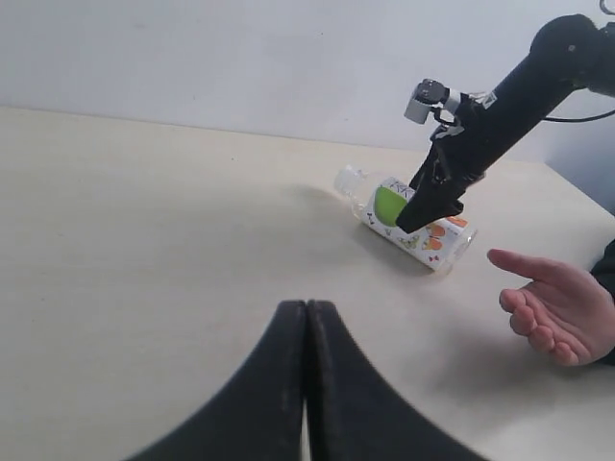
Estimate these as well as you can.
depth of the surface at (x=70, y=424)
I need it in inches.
11.8 inches
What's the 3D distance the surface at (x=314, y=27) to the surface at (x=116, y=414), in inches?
20.3 inches
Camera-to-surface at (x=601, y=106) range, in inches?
38.6 inches
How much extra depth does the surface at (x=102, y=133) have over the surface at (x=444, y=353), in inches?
4.5 inches
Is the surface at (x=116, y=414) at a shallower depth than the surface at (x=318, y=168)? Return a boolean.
True
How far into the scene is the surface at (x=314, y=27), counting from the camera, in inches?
25.0 inches
